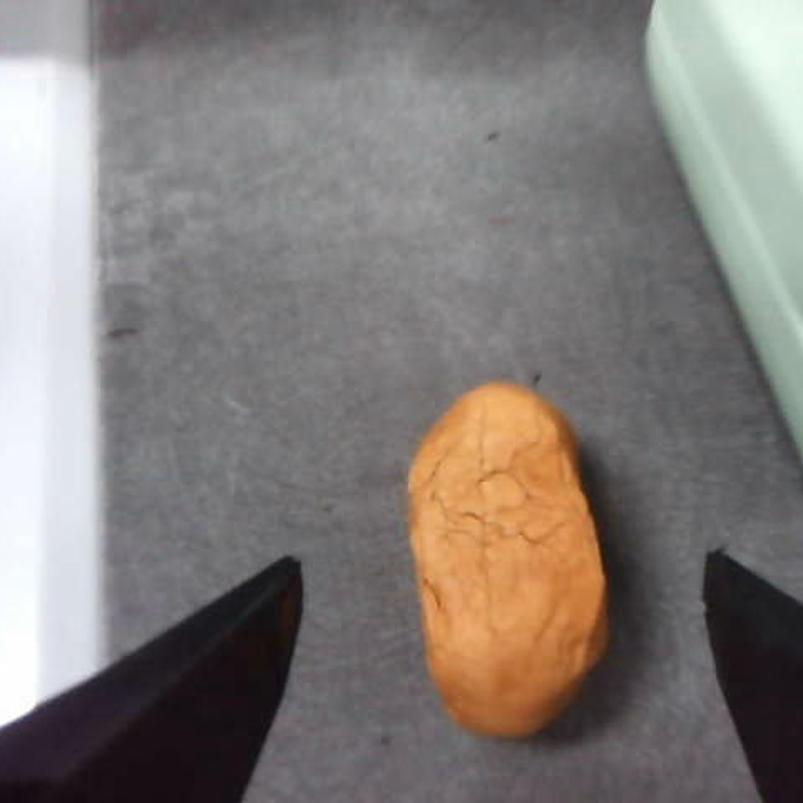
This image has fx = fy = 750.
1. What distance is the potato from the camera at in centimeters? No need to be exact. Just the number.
19
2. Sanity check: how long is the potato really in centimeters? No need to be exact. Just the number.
9
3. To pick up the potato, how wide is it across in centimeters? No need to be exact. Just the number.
5
